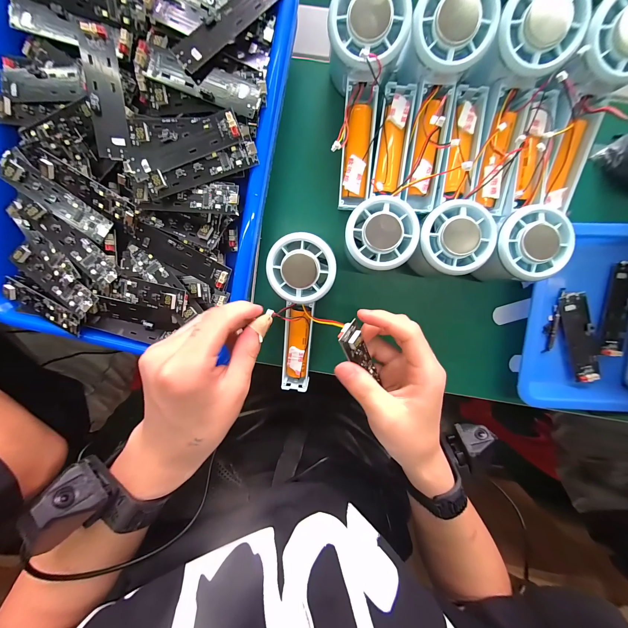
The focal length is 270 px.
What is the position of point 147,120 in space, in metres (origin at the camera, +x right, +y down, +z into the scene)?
(-0.129, -0.150, 0.209)

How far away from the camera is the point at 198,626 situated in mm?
189

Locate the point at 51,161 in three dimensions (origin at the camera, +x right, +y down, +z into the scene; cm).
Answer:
(-22.1, -12.8, 22.6)

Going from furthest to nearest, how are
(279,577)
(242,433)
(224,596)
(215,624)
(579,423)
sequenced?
(579,423)
(242,433)
(279,577)
(224,596)
(215,624)

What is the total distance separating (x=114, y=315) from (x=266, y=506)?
24.6cm

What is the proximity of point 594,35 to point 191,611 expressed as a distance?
1.640ft

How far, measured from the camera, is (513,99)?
0.217 metres

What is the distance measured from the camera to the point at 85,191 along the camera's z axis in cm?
23.0

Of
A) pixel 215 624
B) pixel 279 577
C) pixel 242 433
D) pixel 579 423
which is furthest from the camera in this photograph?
pixel 579 423

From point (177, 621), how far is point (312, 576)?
0.339ft

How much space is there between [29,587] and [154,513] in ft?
0.452

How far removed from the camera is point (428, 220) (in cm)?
21.4

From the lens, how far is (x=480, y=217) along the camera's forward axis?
21.0cm

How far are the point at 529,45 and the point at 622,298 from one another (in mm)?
243

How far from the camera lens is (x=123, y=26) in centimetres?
21.5

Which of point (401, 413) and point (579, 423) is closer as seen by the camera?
point (401, 413)

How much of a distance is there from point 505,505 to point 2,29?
1.461 meters

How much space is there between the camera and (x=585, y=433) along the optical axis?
0.505 metres

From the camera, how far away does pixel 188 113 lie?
214mm

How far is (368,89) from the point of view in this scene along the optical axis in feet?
0.720

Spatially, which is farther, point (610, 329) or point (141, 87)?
point (610, 329)

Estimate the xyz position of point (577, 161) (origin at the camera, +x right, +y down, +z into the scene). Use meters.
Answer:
(0.219, -0.126, 0.223)

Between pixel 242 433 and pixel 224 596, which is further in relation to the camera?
pixel 242 433
